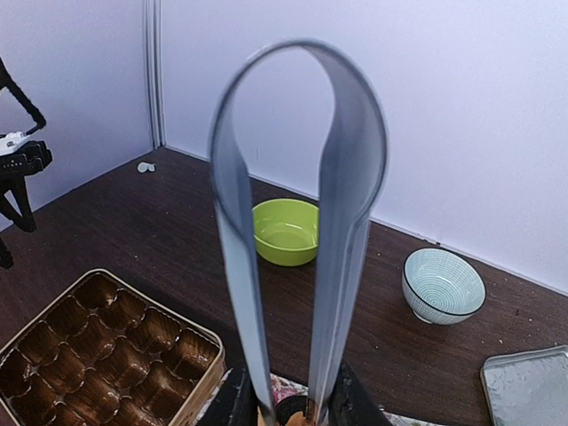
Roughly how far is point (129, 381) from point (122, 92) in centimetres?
62.0

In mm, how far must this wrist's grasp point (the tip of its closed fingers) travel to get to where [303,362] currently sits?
218

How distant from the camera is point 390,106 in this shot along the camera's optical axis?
43.9 cm

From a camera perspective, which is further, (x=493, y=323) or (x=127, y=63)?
(x=127, y=63)

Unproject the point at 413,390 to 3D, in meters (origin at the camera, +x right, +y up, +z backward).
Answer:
(0.130, -0.187, -0.257)

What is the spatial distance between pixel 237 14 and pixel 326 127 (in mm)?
279

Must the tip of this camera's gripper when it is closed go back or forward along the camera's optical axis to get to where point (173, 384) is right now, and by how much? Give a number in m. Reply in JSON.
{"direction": "forward", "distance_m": 0.134}

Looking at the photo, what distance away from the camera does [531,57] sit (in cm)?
29.2

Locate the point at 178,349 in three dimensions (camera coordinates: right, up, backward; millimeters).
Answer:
(-104, -131, -251)

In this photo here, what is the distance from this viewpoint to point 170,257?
0.392 m

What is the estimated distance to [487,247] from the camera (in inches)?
17.84

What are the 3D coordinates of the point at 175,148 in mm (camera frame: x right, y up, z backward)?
(-289, 159, -724)

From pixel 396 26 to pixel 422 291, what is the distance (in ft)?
1.255

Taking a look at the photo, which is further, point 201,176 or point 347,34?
point 201,176

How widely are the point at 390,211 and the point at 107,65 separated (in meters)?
0.663

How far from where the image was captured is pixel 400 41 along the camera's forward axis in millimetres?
383

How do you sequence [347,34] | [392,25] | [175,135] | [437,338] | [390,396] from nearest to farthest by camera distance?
[390,396] → [437,338] → [392,25] → [347,34] → [175,135]

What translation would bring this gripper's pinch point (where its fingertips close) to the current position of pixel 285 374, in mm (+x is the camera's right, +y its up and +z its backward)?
(-5, -108, -179)

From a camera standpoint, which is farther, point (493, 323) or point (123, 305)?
point (493, 323)

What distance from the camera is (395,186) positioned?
0.497 metres

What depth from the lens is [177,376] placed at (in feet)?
0.763

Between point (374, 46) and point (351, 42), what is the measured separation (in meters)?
0.038

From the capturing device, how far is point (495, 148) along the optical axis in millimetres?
380

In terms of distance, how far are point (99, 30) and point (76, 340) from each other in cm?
59.2

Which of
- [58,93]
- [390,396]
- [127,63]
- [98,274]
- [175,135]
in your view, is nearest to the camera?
[390,396]

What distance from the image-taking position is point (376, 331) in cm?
32.2

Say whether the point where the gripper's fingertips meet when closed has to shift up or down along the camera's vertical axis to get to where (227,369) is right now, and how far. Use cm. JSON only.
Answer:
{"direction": "down", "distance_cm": 10.4}
